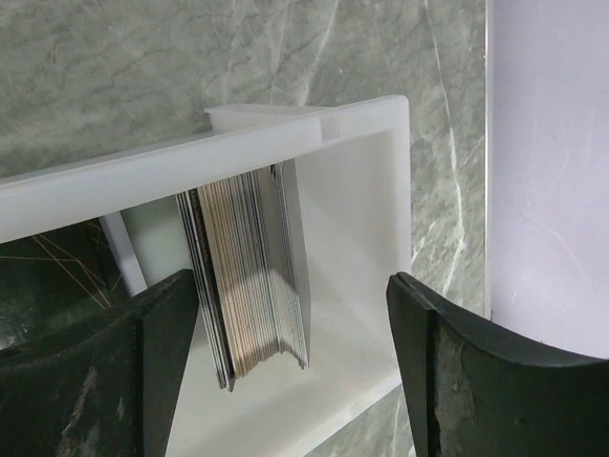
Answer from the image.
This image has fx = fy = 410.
What distance is the spot at column 436, row 403 from the camera at (mm)? Tell me briefly. 96 mm or so.
Is distance camera to the spot at column 552, row 220 smaller than 500 mm? Yes.
camera distance: the spot at column 364, row 434 less than the spot at column 510, row 174? Yes.
Is the spot at column 143, row 117 farther from the camera than the spot at column 427, row 92? No.
The spot at column 429, row 175 — depth (mm)? Tell me briefly. That's 280 mm.
how far is it the spot at column 364, row 434 to the spot at column 427, row 92
(in mm) Tell me briefly. Straight line: 253 mm.
